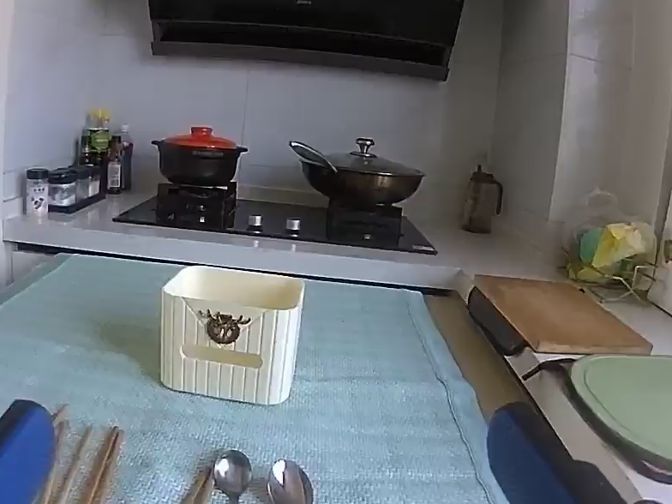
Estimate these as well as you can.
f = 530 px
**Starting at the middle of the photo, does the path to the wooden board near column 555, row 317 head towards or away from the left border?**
away from

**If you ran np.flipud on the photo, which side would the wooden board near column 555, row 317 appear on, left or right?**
right

